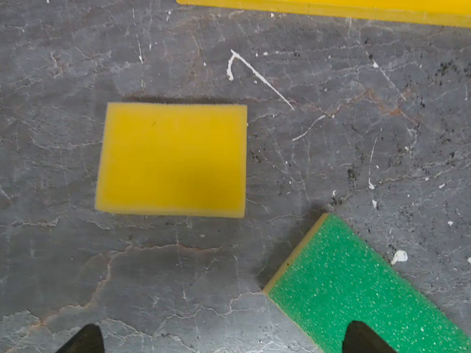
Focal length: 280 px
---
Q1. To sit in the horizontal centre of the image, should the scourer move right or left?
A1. Left

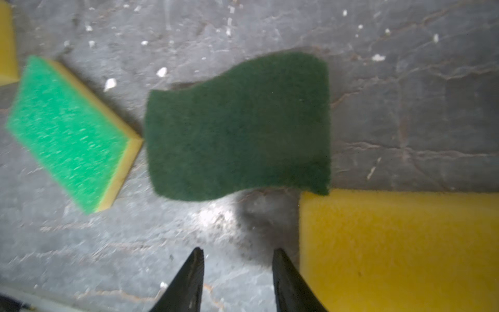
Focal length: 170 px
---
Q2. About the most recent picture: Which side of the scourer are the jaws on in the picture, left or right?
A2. Right

